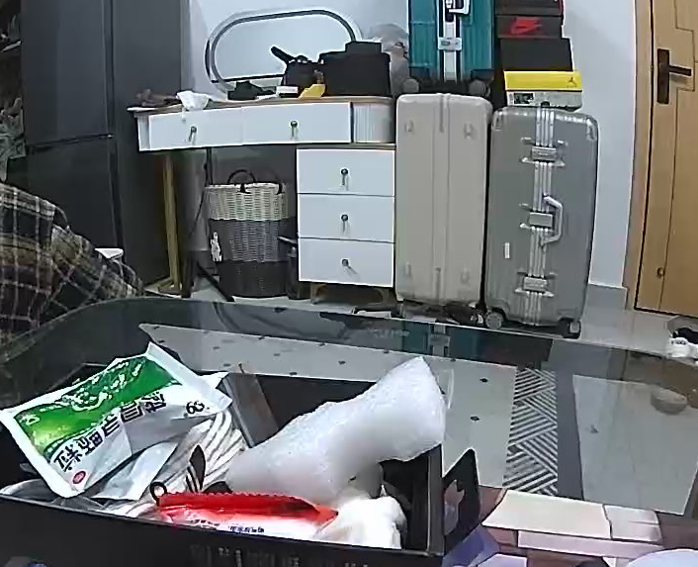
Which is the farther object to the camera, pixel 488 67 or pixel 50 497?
pixel 488 67

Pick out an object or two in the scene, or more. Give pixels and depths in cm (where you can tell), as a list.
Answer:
- glass table (655,404)
- pouch (104,424): 21.1 cm

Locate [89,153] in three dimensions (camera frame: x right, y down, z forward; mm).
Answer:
(-1005, -546, 2218)

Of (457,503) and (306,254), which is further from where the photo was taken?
(306,254)

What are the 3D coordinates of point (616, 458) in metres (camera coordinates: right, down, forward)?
(0.174, 0.106, 0.353)

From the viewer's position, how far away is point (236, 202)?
219.8 cm

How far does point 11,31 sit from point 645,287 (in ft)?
9.705

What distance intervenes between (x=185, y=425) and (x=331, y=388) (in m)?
0.072

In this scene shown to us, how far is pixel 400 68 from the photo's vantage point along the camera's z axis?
6.579 ft

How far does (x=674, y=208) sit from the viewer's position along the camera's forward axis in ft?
6.991

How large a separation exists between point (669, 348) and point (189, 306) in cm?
136.1

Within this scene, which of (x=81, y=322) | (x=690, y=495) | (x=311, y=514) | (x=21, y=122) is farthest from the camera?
(x=21, y=122)

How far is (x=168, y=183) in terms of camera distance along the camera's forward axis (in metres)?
2.369

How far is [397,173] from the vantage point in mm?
1964

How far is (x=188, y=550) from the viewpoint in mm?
159

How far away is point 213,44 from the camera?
239.0cm

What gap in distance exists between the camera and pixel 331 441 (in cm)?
21.8

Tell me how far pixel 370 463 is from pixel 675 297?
7.803 ft
